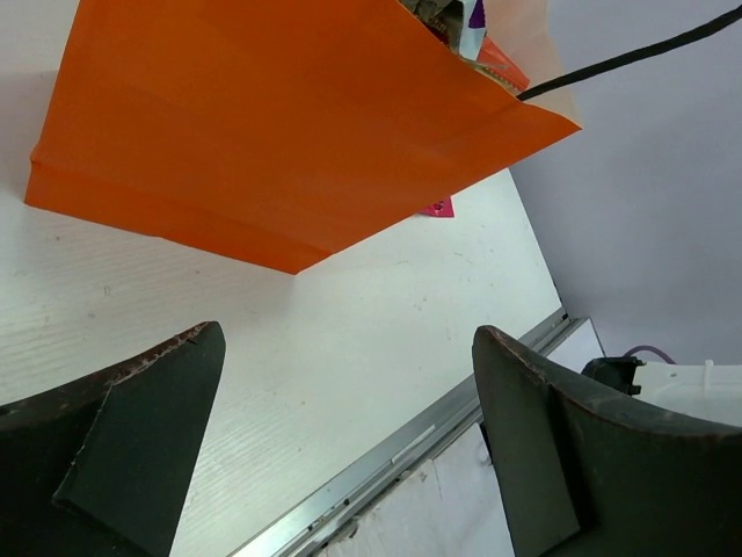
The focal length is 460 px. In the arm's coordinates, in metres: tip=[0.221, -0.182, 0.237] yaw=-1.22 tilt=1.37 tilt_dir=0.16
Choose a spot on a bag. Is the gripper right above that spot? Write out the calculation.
Bag: pixel (267, 134)
Where the gripper would land: (135, 406)
Offset right in the picture ≈ -0.012 m (as if seen from straight overhead; perspective puts the point's pixel right of the landing spot)
Offset up in the picture ≈ 0.108 m
Picture right, in the arm's axes = (cos(yaw), sin(yaw)) = (cos(-1.22), sin(-1.22)) = (0.344, -0.939)
Picture up, in the arm's axes = (-sin(yaw), cos(yaw)) = (0.939, 0.344)
Move = offset right * picture right + offset up * picture up = -0.012 * (0.344, -0.939) + 0.108 * (0.939, 0.344) = (0.097, 0.048) m
New position = tip + move = (0.221, -0.182) + (0.097, 0.048) = (0.318, -0.134) m
Distance to move = sqrt(0.097^2 + 0.048^2) = 0.108 m
Lined up (within 0.02 m)? 0.108 >= 0.02, so no
